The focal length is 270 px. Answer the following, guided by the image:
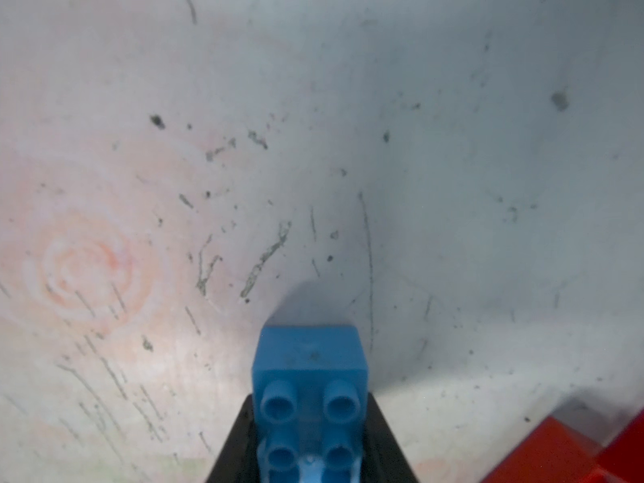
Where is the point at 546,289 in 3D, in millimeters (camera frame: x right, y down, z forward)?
(72, 15, 93)

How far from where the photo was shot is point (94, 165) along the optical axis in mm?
73

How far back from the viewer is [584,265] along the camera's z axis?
0.092m

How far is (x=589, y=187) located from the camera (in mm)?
85

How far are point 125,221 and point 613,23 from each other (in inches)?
5.45

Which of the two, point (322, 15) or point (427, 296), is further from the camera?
point (427, 296)

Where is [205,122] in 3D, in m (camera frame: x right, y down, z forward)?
(-0.032, -0.030, 0.072)

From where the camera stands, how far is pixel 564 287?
0.306 ft

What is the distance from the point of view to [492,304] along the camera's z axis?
0.093 m

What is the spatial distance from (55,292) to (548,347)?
0.167 metres

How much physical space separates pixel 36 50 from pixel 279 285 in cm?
8.6

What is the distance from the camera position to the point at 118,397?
0.304 feet

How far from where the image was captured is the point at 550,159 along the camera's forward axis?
82 millimetres

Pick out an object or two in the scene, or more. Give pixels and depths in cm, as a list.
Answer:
- light blue brick [311, 373]: 7.2 cm

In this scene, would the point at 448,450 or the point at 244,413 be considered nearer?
the point at 244,413

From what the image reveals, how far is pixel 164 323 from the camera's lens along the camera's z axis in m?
0.087

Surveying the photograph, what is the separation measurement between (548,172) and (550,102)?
1.7 cm
